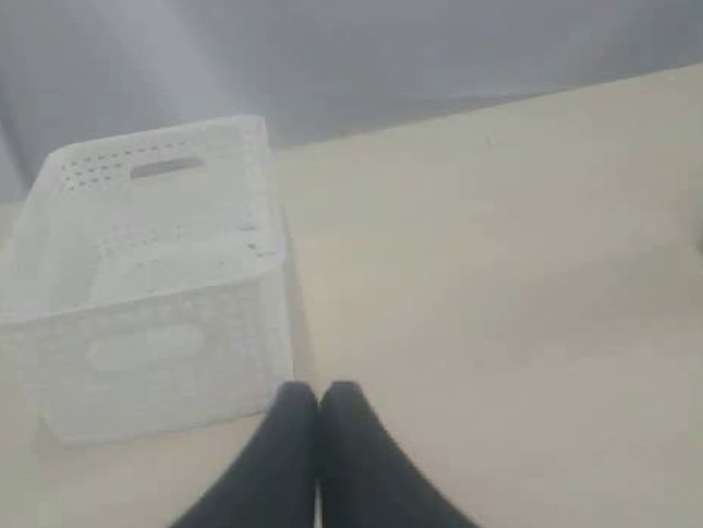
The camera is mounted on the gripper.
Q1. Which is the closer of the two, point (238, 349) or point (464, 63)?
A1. Point (238, 349)

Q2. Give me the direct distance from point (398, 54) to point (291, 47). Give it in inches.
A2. 4.7 inches

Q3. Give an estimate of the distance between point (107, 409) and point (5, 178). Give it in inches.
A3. 19.8 inches

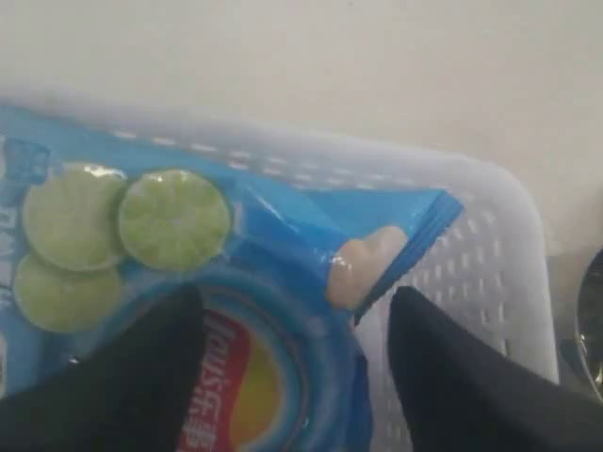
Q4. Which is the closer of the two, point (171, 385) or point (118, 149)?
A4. Point (171, 385)

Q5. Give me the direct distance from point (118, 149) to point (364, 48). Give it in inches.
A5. 7.9 inches

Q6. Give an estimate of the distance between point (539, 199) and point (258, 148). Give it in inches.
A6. 7.9 inches

